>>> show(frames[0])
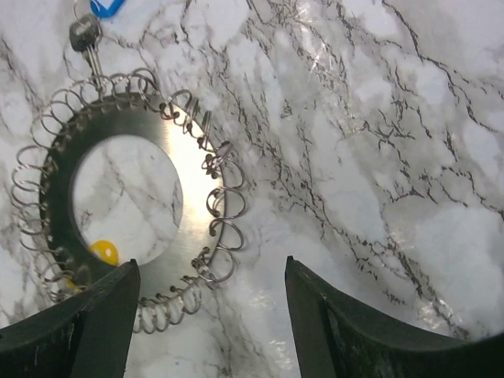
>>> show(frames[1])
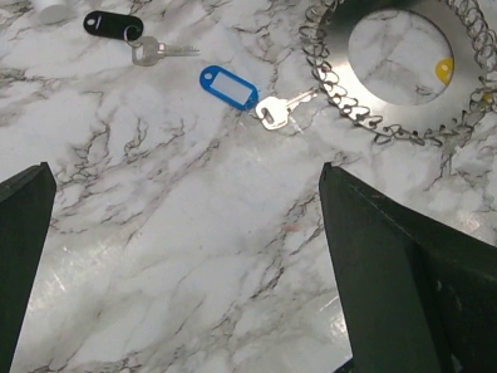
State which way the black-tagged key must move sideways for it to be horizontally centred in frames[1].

Right.

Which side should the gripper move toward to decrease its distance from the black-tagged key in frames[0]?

Left.

